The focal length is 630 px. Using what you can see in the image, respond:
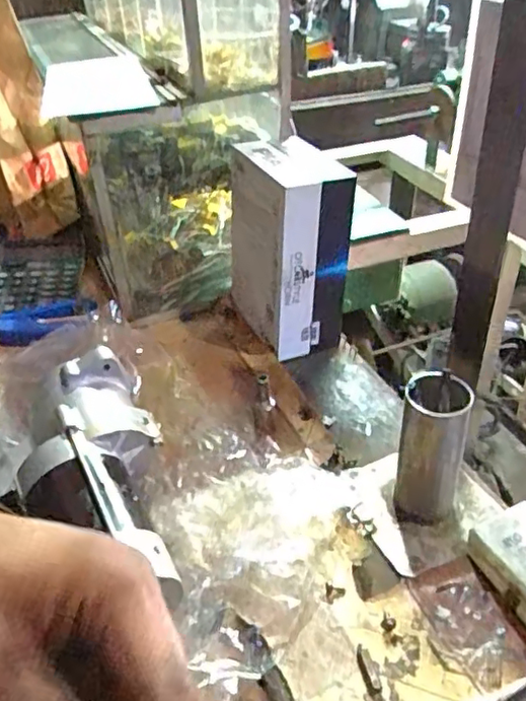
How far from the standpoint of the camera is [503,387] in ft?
5.918

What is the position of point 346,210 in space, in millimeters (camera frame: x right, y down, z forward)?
(86, -146, 642)

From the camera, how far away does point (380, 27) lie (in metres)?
1.787

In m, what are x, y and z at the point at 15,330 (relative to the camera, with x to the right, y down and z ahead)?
(-0.296, -0.025, 0.754)

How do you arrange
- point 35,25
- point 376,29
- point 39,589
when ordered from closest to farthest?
point 39,589, point 35,25, point 376,29

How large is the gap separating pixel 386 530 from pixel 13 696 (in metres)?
0.369

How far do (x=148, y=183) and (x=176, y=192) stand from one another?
1.35 inches

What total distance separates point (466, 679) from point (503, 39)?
449 millimetres

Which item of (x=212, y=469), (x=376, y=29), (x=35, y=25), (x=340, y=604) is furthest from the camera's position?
(x=376, y=29)

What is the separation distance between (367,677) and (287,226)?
398 millimetres

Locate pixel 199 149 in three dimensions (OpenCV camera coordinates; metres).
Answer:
(-0.082, -0.257, 0.789)

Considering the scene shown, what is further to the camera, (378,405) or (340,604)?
(378,405)

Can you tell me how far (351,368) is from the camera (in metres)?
0.711

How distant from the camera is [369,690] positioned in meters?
0.439

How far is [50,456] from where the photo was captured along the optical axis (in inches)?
19.32

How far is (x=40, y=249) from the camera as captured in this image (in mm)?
897

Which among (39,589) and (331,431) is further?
(331,431)

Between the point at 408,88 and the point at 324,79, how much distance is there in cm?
23.8

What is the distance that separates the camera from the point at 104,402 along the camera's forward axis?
1.774ft

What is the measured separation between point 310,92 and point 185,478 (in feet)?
4.193

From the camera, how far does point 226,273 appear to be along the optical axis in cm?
84.0

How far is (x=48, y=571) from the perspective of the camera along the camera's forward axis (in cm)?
23.4

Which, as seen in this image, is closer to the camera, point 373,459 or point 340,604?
point 340,604
